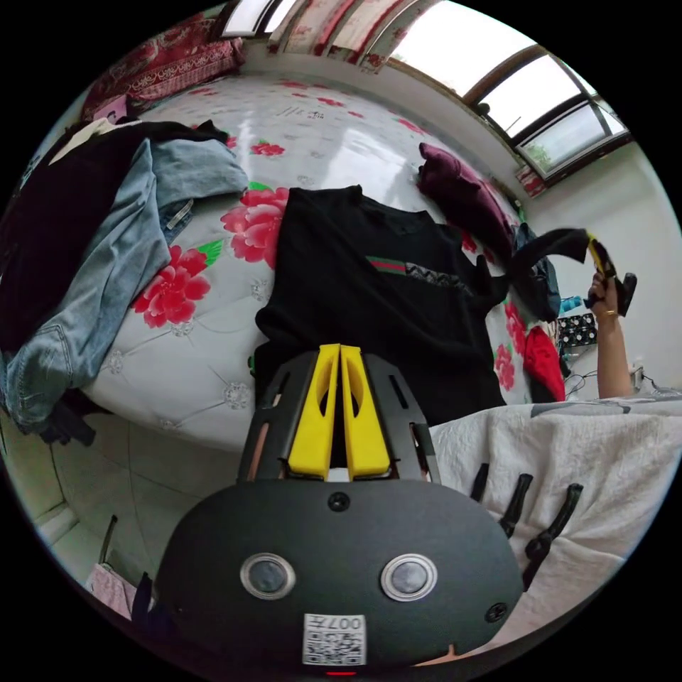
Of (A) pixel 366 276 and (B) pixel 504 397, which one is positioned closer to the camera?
(A) pixel 366 276

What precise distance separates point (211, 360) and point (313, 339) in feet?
0.428

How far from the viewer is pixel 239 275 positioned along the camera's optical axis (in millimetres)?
246

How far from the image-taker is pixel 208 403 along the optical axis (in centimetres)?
20.2

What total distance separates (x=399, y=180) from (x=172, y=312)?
636 millimetres

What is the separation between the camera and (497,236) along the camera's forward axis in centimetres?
50.2

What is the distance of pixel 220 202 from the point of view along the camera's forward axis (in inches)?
9.85

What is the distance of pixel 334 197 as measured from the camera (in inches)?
12.68

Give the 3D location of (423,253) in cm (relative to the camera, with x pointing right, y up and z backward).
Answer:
(16.5, 19.9, -37.8)

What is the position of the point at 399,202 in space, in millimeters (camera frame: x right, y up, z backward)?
(137, 362, -416)

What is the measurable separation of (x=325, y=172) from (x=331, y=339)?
15.69 inches

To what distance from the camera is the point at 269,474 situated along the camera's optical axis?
0.056 meters

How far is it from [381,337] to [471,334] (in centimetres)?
21.9

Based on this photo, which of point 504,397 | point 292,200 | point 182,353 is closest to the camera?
point 182,353

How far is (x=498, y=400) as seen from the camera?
0.365m

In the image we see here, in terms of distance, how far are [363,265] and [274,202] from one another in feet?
0.651

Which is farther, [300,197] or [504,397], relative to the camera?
[504,397]

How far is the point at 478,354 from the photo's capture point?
35.0 cm

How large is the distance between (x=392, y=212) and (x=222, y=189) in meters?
0.346

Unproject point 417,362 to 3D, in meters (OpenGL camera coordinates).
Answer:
(0.114, -0.024, -0.302)

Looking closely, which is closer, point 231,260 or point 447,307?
point 231,260

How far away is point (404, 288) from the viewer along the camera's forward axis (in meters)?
0.336

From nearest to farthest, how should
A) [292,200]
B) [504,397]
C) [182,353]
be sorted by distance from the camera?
[182,353] → [292,200] → [504,397]
